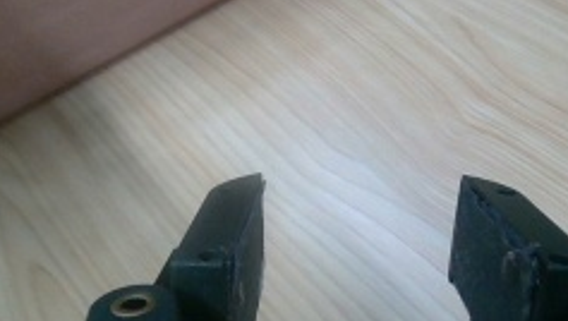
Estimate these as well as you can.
From the camera, how far is point (492, 25)? Use a full sentence. Answer: The distance between the lens and point (492, 25) is 25.8 centimeters.
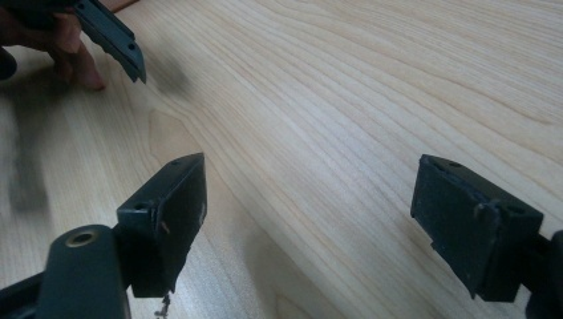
From the camera, how far is point (29, 25)? Use a full sentence. Answer: The distance between the lens and point (29, 25) is 15.5 centimeters.
